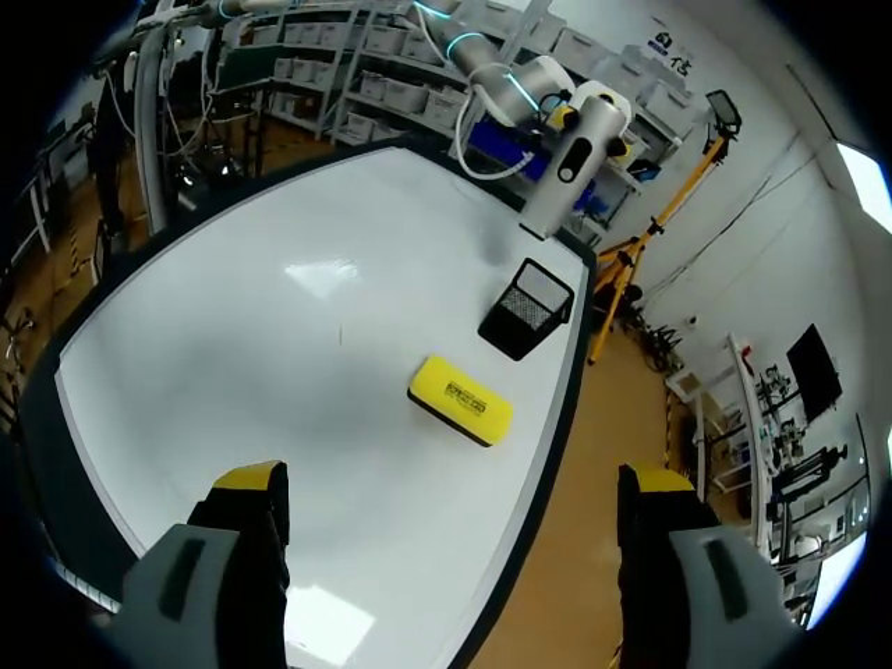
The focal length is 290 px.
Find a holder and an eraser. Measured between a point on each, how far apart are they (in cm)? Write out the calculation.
Holder: at (528, 308), depth ≈ 32.6 cm
Eraser: at (460, 399), depth ≈ 29.3 cm
Gap in the image plane ≈ 12.4 cm
Depth gap = 32.6 − 29.3 = 3.3 cm
Straight-line distance = √(gap in the image plane² + depth gap²) = √(12.4² + 3.3²) = 12.8 cm
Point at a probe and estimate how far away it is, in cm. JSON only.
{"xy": [565, 174], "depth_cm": 26.2}
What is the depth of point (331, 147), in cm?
206.3
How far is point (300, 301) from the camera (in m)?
0.311
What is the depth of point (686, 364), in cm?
233.0
